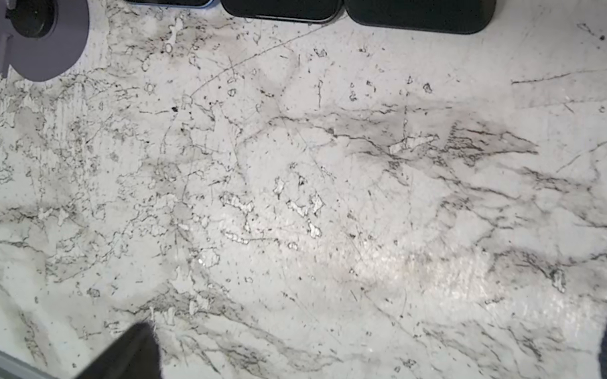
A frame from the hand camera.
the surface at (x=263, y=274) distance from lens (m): 0.272
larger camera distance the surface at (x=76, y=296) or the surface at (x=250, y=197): surface at (x=76, y=296)
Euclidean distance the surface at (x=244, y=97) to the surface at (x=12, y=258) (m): 0.225
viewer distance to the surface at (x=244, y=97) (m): 0.249
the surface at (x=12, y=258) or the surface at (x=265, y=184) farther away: surface at (x=12, y=258)
